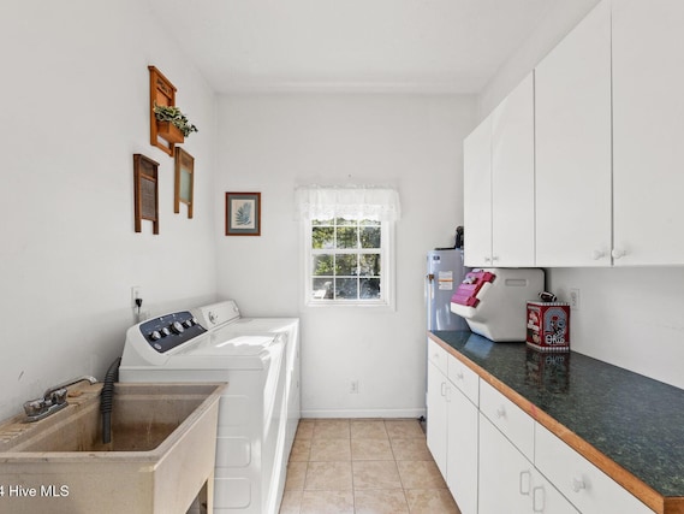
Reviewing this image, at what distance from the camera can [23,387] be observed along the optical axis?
51.1 inches

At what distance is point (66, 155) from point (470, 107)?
3103 mm

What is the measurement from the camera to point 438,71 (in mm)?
2964

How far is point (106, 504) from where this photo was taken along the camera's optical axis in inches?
39.6

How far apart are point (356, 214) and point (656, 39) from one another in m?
2.41

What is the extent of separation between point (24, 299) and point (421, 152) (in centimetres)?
296

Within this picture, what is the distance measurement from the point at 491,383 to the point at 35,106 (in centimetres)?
211

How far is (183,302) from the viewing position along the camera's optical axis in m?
2.60

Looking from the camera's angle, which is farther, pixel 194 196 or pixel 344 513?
pixel 194 196

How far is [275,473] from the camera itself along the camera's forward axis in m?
2.01

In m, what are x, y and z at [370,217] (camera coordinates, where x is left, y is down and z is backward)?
(-0.27, -0.36, -3.33)

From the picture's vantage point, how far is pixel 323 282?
3437 millimetres

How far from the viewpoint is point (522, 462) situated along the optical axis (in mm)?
1326

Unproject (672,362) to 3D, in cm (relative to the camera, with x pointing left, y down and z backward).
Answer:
(-130, 42, -142)

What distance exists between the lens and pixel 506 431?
1.45 m

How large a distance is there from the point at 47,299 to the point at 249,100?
2.51 meters

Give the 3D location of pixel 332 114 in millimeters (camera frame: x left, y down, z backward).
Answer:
(87, -1296, -3319)

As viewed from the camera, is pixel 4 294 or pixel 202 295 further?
pixel 202 295

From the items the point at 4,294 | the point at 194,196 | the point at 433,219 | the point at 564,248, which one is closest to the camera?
the point at 4,294

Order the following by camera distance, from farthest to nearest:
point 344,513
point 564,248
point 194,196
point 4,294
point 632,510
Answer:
point 194,196, point 344,513, point 564,248, point 4,294, point 632,510

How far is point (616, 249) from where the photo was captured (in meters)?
1.22

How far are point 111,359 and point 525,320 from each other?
233 cm

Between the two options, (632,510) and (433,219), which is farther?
(433,219)
